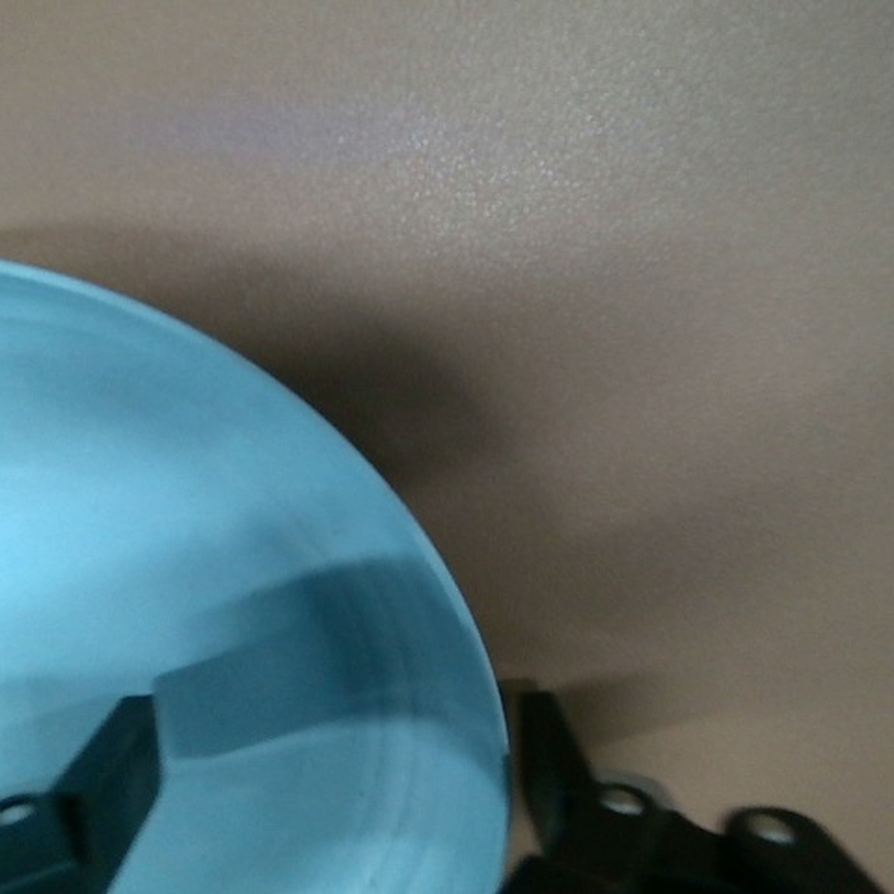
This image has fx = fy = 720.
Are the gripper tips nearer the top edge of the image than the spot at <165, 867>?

yes

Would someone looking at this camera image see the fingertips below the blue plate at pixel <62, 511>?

yes

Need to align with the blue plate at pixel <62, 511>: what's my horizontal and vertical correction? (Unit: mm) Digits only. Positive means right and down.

[-53, -50]

